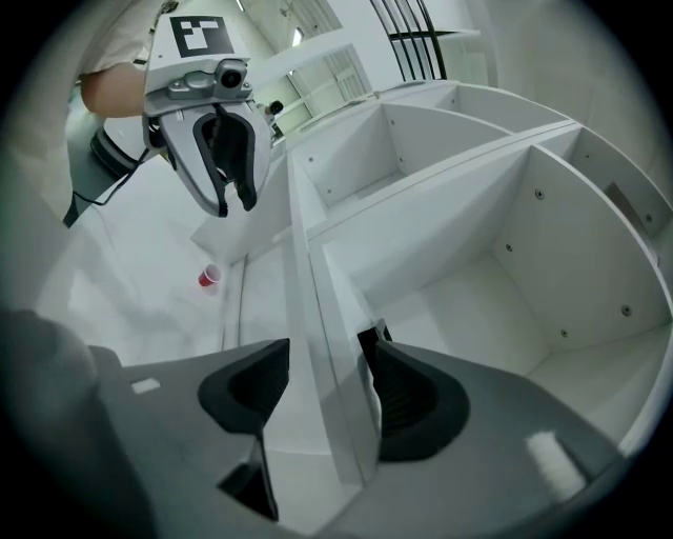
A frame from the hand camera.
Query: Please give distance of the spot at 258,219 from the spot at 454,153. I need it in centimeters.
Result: 61.2 cm
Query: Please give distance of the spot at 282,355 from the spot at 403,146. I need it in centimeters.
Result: 57.7 cm
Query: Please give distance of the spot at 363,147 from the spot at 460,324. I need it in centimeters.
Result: 54.6 cm
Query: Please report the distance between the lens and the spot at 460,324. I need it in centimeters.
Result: 24.4 cm
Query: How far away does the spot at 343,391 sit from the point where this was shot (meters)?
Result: 0.084 m
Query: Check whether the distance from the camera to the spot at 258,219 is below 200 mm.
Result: nope
